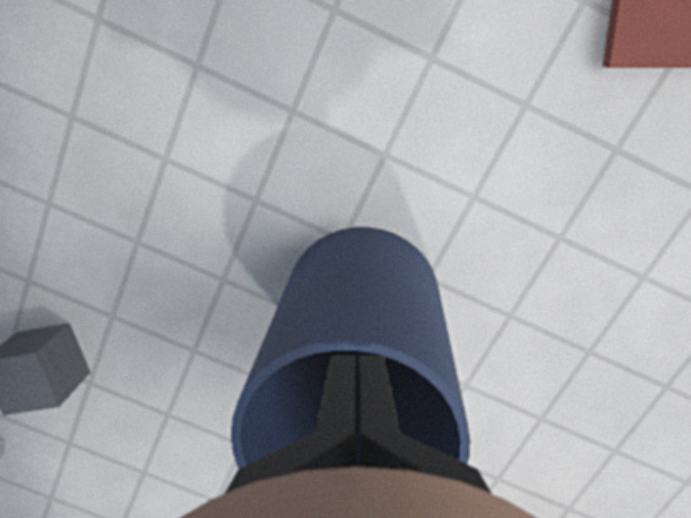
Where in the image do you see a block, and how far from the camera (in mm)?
(35, 369), 263 mm

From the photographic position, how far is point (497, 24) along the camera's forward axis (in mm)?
222

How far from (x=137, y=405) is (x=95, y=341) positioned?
43 mm

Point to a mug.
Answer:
[364, 312]

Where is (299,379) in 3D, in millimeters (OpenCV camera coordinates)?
(-20, 53, 245)

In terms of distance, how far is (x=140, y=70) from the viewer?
239 millimetres

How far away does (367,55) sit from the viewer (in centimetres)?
23.0

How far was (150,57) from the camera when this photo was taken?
237 millimetres

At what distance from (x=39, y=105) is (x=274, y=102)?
107 mm

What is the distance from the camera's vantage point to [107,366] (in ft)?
0.97

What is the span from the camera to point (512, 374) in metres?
0.28

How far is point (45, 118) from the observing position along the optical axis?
0.25 metres

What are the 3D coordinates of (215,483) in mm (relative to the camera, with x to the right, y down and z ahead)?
(-75, 129, 320)

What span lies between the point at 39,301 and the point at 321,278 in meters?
0.17

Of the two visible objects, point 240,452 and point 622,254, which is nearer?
point 240,452

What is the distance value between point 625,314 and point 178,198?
0.22 m

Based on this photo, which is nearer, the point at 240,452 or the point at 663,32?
the point at 240,452

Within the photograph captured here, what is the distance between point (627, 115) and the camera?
23.1 cm

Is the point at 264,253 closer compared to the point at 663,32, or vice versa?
the point at 663,32
